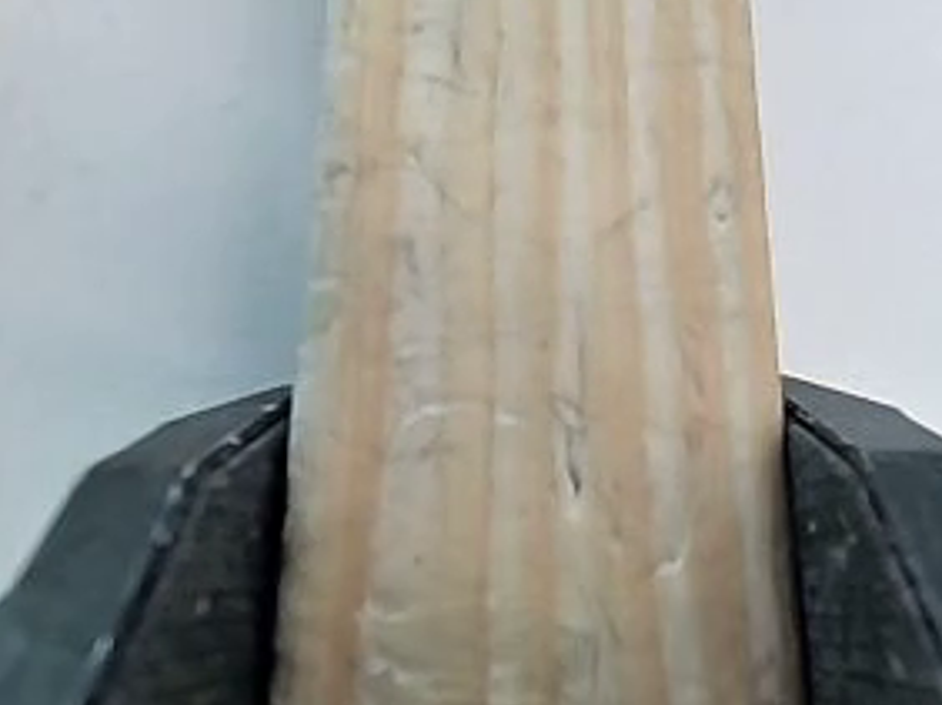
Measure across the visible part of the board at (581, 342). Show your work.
Real size ≈ 4.0 cm
Opposite edges: (305, 342), (773, 342)
Size in pixels = 773 - 305 = 468 px
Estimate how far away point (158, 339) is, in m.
0.109
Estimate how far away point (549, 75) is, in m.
0.095
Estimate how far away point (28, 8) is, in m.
0.120
